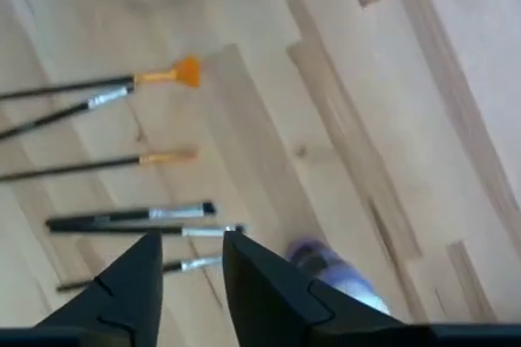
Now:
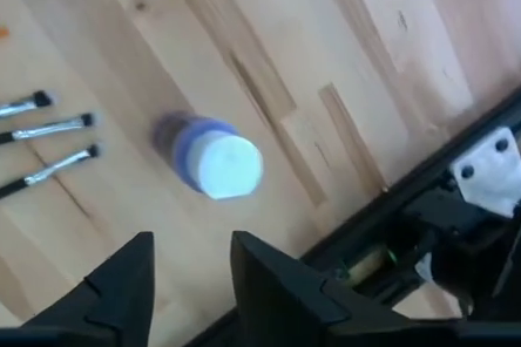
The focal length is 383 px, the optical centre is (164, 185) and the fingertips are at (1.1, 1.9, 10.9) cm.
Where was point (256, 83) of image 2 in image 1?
[387, 229]
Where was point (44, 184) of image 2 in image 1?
[193, 273]
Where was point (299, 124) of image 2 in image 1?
[422, 270]
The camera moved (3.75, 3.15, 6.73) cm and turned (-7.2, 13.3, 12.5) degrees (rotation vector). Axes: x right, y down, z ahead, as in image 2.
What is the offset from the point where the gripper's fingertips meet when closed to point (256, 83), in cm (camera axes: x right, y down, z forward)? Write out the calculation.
Same point in image 1: (387, 229)
Lens distortion: small
Corrected for the turn = (387, 229) rotated by (7.2, -13.3, -12.5) degrees = (280, 144)
Disparity in y = 144 - 83 = 61 px
Pixels from centre = 144 - 185 = -41 px
Depth = (focal length × move down - pixels from centre × move ahead) / disparity = (383 × 3.15 - (-41) × 6.73) / 61 = (1206.45 - (-275.93)) / 61 = 1482.38 / 61 = 24.3 cm
Right of the camera = (x - centre x) × depth / focal length = (256 - 164) × 24.3 / 383 = 5.8 cm
Down from the camera = (y - centre y) × depth / focal length = (83 - 185) × 24.3 / 383 = -6.5 cm
Offset = (right, down, depth) - fingertips = (5.8, -6.5, 24.3) - (1.1, 1.9, 10.9) = (4.7, -8.4, 13.4) cm
Between the fingers? no
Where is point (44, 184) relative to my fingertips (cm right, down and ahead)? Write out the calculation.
Same point in image 1: (193, 273)
Lens distortion: small
Corrected for the turn = (193, 273) rotated by (7.2, -13.3, -12.5) degrees = (117, 225)
Disparity in x = 117 - 44 = 73 px
Pixels from centre = 117 - 164 = -47 px
Depth = (focal length × move right - pixels from centre × move ahead) / disparity = (383 × 3.75 - (-47) × 6.73) / 73 = (1436.25 - (-316.31)) / 73 = 1752.56 / 73 = 24.0 cm
Right of the camera = (x - centre x) × depth / focal length = (44 - 164) × 24.0 / 383 = -7.5 cm
Down from the camera = (y - centre y) × depth / focal length = (184 - 185) × 24.0 / 383 = -0.1 cm
Offset = (right, down, depth) - fingertips = (-7.5, -0.1, 24.0) - (1.1, 1.9, 10.9) = (-8.6, -2.0, 13.1) cm
Between the fingers? no
